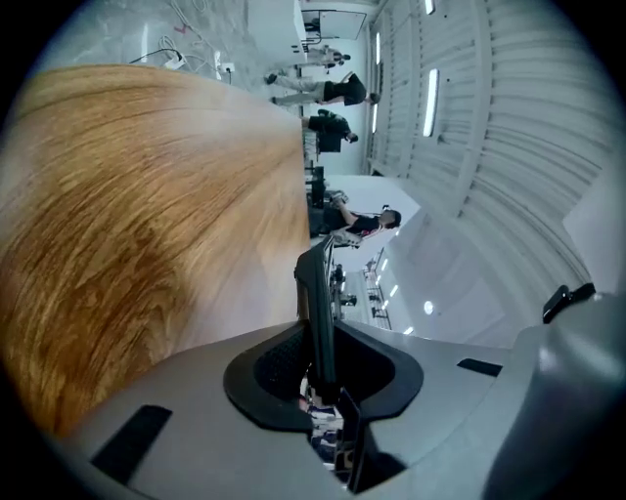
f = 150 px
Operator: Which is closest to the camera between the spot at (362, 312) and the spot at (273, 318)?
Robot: spot at (273, 318)
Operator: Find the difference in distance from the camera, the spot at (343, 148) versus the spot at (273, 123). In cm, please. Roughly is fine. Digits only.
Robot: 455
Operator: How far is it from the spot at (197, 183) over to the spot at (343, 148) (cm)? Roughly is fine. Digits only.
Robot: 604
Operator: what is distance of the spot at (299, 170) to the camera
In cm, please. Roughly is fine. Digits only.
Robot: 63
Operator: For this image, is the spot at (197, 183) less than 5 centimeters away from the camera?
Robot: no
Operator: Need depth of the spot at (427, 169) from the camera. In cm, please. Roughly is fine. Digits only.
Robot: 233
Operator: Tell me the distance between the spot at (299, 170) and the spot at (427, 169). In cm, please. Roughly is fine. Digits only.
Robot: 309
